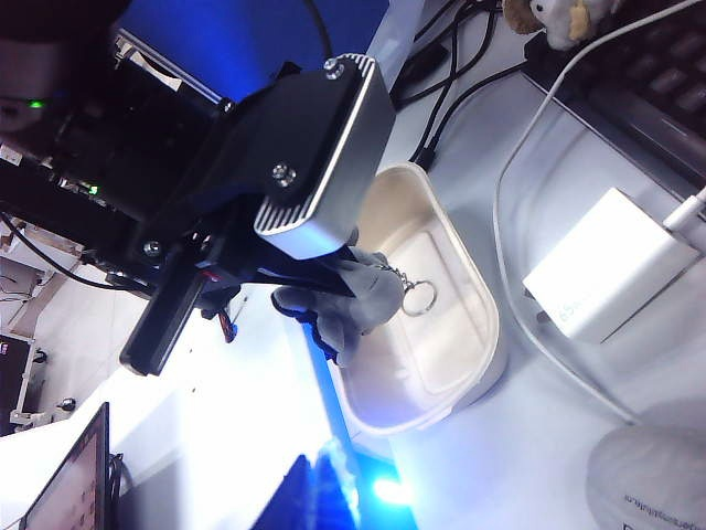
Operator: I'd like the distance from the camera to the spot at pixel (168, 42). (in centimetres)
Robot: around 46.4 centimetres
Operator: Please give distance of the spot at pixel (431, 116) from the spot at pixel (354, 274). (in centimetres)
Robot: around 20.1 centimetres
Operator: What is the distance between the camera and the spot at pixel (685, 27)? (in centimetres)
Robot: around 26.3 centimetres
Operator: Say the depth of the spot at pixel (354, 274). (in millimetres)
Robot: around 263 millimetres
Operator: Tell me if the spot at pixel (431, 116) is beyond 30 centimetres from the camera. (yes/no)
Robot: yes
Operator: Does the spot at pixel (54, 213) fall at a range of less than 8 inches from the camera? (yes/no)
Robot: no
